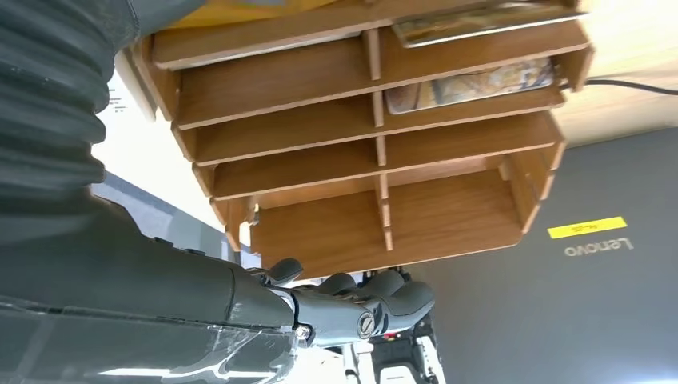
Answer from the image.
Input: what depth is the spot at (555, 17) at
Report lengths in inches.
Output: 6.3 in
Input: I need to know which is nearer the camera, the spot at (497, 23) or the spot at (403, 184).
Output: The spot at (497, 23)
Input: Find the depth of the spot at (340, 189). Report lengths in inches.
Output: 11.4 in
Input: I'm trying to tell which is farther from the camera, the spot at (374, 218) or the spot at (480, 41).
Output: The spot at (374, 218)
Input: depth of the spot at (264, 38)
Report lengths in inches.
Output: 6.1 in
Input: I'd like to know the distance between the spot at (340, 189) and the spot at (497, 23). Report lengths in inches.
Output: 6.7 in
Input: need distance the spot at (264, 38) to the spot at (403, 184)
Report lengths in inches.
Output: 6.7 in
